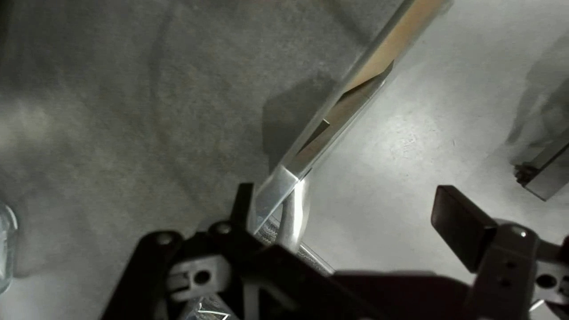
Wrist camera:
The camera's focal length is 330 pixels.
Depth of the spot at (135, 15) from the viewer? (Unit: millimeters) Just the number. 188
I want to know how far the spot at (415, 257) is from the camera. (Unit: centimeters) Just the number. 107.2
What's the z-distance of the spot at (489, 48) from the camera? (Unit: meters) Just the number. 0.816
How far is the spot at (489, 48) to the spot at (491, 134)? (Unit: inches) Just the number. 8.7
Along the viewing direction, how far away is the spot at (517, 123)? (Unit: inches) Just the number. 32.8
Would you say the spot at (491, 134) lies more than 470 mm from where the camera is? Yes
